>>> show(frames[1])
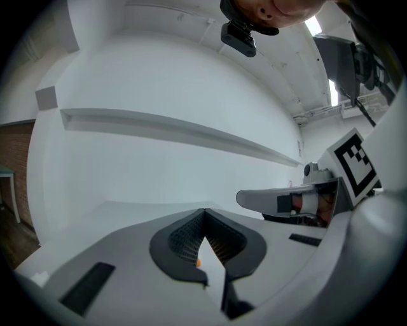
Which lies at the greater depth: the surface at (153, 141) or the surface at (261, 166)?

surface at (261, 166)

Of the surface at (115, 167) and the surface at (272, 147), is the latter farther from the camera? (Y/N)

Y

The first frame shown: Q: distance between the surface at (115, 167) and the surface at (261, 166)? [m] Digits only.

1.889

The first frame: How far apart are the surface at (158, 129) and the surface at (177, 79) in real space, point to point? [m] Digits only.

0.557

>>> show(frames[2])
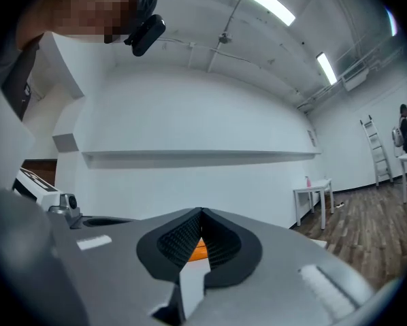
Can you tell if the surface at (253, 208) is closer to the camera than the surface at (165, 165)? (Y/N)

N

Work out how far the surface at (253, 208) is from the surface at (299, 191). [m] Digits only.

1.068

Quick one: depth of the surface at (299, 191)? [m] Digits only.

1.446

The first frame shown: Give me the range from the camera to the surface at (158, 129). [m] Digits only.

0.826

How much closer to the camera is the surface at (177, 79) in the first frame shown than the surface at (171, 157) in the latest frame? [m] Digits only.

0.391

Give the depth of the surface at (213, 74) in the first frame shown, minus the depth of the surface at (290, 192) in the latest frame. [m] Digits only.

-0.604

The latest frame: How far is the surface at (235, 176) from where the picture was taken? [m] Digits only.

1.324

